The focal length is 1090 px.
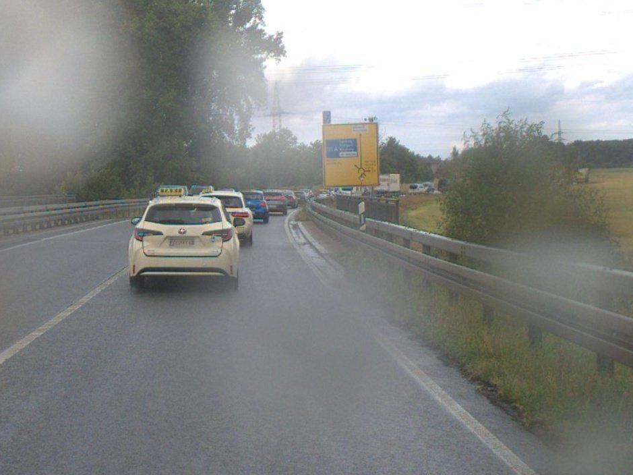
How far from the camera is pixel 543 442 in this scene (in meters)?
7.21

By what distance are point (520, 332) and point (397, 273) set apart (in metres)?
8.16

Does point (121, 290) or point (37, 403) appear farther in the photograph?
point (121, 290)

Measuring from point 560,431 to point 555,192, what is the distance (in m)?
13.8

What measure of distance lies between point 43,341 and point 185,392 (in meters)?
3.04

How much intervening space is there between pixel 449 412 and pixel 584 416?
109 centimetres

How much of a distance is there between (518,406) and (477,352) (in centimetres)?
199

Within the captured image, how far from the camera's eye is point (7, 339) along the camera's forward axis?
11252 millimetres

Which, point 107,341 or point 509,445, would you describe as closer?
point 509,445

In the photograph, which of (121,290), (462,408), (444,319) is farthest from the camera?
(121,290)

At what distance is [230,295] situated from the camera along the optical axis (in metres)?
16.5

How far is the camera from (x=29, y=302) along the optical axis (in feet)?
49.5

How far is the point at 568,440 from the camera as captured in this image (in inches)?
279

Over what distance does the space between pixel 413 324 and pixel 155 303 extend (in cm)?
400

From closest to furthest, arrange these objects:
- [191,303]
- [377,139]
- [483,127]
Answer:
1. [191,303]
2. [483,127]
3. [377,139]

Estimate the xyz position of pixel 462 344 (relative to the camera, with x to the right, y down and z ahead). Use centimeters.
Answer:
(137, 96, 1057)

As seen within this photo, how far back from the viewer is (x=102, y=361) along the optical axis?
997 cm

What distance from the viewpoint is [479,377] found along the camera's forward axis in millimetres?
9470

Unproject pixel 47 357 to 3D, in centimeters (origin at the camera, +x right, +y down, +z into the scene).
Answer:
(-243, 103, 972)

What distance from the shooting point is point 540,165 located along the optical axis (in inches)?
825

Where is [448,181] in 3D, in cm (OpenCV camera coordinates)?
(269, -111, 2256)

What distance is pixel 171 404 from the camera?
7.89 meters

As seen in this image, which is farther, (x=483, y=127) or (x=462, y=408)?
(x=483, y=127)
